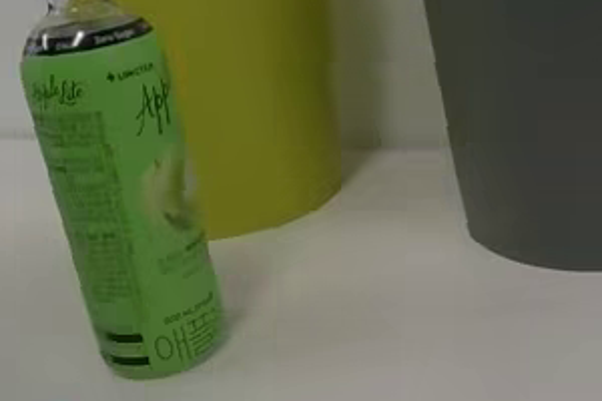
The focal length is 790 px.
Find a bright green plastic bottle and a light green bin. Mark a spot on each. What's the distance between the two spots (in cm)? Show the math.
Bright green plastic bottle: pixel (115, 165), depth: about 33.9 cm
Light green bin: pixel (225, 39), depth: about 47.6 cm
Difference in the image plane: about 8.4 cm
Depth difference = 47.6 - 33.9 = 13.7 cm
Total distance = sqrt(difference in the image plane^2 + depth difference^2) = sqrt(8.4^2 + 13.7^2) = 16.1 cm
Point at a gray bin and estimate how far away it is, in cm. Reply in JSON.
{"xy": [598, 27], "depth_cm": 37.1}
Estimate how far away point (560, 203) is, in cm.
41.8
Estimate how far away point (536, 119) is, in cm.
40.2
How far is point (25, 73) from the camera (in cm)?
33.5
